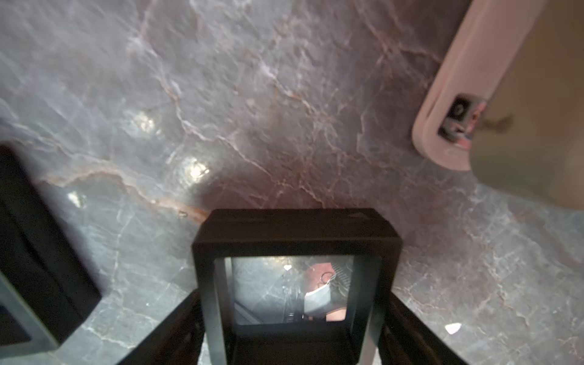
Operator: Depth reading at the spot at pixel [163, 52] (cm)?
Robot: roughly 6.3 centimeters
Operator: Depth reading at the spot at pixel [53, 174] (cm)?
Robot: roughly 7.4 centimeters
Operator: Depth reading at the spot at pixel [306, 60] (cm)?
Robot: roughly 6.6 centimeters
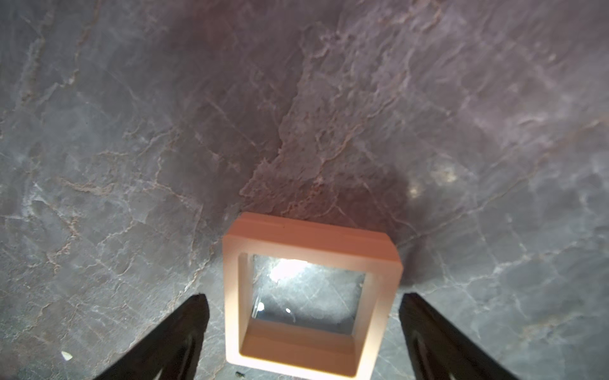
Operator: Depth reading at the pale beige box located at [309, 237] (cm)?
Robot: roughly 8.7 centimeters
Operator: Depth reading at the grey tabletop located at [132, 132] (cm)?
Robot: roughly 9.7 centimeters
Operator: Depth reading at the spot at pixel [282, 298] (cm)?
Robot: roughly 11.6 centimeters
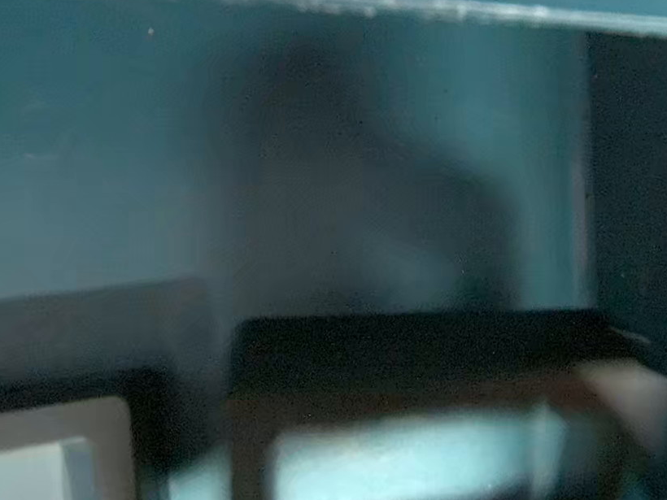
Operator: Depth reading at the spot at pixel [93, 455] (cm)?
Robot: roughly 10.6 centimeters
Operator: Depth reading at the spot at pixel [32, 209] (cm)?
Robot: roughly 12.1 centimeters
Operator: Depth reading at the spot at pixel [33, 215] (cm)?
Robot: roughly 12.1 centimeters
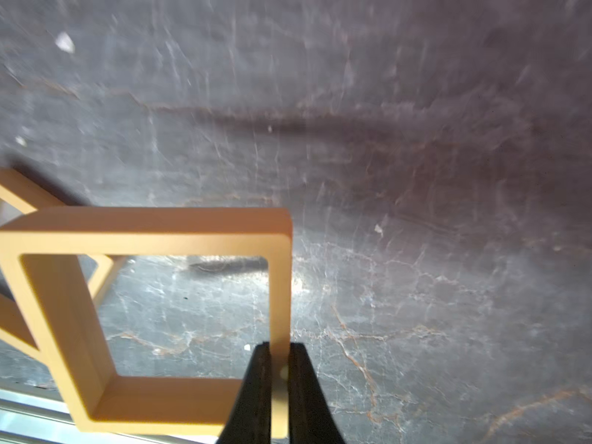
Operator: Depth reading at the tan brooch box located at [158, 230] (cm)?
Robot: roughly 6.9 centimeters
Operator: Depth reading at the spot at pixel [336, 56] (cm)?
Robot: roughly 14.9 centimeters
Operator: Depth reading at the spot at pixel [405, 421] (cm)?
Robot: roughly 21.5 centimeters
